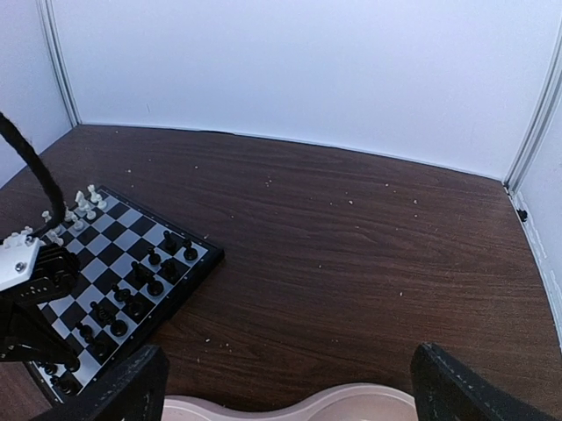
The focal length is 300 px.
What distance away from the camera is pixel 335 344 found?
287mm

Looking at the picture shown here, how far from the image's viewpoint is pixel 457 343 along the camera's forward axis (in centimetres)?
27.7

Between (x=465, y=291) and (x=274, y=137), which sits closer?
(x=465, y=291)

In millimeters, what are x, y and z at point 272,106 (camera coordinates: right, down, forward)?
(-27, -211, 593)

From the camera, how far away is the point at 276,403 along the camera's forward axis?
240 millimetres

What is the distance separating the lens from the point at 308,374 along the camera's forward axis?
0.262 m

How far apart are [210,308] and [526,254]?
48.0cm

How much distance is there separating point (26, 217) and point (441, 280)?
69.8cm

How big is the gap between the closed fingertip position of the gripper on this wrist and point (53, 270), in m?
0.161

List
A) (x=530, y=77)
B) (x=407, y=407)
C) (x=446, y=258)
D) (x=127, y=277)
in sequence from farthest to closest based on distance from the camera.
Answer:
(x=530, y=77) → (x=446, y=258) → (x=127, y=277) → (x=407, y=407)

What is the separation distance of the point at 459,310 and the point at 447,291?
30 mm

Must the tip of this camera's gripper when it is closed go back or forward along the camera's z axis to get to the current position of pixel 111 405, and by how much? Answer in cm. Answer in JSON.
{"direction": "back", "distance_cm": 3.4}

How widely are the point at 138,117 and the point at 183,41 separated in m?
0.255

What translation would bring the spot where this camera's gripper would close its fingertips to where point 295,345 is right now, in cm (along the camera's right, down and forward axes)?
(0.9, 8.7, 19.4)

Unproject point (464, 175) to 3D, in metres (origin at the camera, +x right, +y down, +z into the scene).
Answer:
(0.363, -0.066, 0.526)

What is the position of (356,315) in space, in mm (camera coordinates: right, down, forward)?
(79, 120, 313)

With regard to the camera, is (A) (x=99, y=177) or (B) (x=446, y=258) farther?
(A) (x=99, y=177)

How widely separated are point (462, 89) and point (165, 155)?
0.592 m

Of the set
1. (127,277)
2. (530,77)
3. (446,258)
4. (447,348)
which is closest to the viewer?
(447,348)

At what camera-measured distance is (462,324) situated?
11.55 inches

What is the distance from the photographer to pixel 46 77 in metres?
0.594

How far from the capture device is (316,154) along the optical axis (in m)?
0.559

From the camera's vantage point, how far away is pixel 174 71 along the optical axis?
1.925 feet

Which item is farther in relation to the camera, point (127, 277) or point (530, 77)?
point (530, 77)

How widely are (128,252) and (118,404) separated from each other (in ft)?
1.079

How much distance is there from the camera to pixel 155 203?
44.8cm

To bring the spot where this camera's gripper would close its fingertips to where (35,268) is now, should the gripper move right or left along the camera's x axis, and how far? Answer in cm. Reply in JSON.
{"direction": "left", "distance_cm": 16.0}
